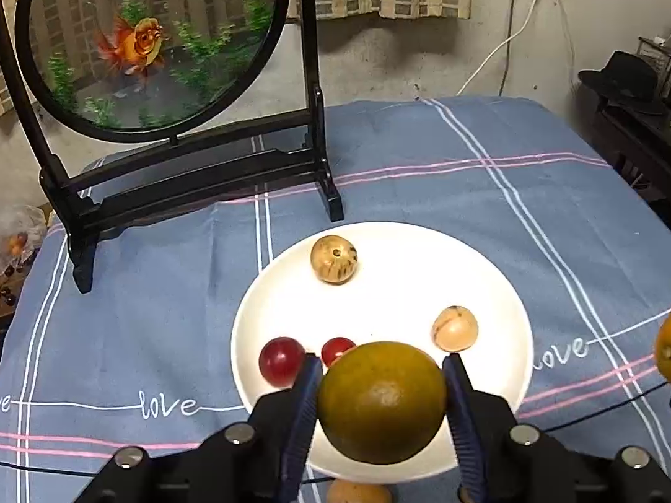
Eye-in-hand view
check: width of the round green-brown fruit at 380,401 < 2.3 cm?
No
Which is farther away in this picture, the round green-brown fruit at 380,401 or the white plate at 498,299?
The white plate is the more distant one.
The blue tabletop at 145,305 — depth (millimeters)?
I'd estimate 351 mm.
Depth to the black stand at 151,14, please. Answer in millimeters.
262 mm, roughly.
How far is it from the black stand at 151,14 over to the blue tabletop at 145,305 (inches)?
11.9 in
